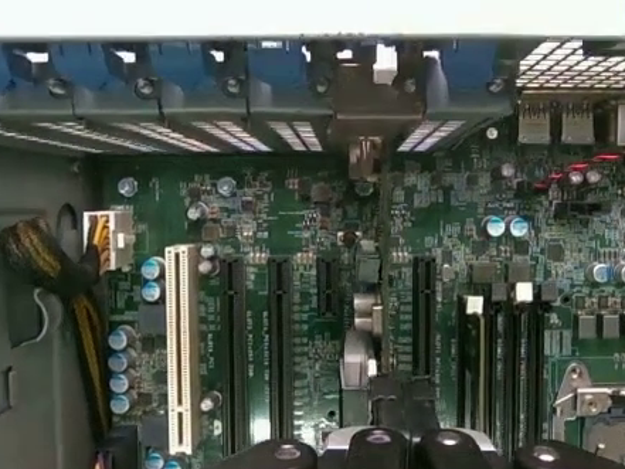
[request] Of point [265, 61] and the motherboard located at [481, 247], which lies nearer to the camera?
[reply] point [265, 61]
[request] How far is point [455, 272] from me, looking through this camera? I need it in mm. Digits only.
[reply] 235
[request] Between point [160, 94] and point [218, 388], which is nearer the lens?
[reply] point [160, 94]
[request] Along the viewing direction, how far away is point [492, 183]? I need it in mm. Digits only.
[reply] 232
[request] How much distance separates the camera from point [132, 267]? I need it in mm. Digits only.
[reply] 244
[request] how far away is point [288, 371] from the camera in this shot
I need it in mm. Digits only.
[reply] 242
